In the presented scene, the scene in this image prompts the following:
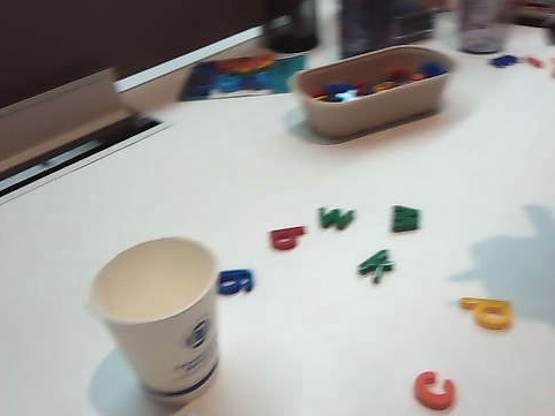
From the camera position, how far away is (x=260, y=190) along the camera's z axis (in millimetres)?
516

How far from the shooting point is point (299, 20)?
81.4cm

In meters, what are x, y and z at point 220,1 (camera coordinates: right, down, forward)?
(-0.087, -0.317, 0.821)

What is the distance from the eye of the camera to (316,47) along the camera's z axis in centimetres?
83.8

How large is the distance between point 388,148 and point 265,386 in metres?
0.319

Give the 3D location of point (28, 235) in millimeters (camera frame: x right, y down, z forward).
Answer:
(-236, 26, 489)

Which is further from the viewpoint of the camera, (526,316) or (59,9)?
(59,9)

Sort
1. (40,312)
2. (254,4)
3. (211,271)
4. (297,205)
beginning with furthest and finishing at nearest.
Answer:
(254,4)
(297,205)
(40,312)
(211,271)

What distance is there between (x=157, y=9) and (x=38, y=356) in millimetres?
542

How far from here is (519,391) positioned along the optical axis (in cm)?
31.1

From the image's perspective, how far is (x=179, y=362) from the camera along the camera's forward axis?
0.967ft

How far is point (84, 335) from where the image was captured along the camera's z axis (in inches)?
14.79

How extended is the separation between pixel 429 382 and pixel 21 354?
28.0 cm

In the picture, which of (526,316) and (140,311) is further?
(526,316)

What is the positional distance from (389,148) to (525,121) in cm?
15.1

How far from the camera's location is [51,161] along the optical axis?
60.7 centimetres

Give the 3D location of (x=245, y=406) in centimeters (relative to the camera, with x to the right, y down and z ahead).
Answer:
(-2.0, 12.2, 31.6)

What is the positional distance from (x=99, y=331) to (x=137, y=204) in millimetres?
167

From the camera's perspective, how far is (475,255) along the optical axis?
1.351ft

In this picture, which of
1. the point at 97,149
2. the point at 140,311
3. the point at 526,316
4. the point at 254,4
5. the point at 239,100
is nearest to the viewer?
the point at 140,311

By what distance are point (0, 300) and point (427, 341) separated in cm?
33.2

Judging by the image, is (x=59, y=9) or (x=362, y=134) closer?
(x=362, y=134)

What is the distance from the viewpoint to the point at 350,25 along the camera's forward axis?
0.721 metres
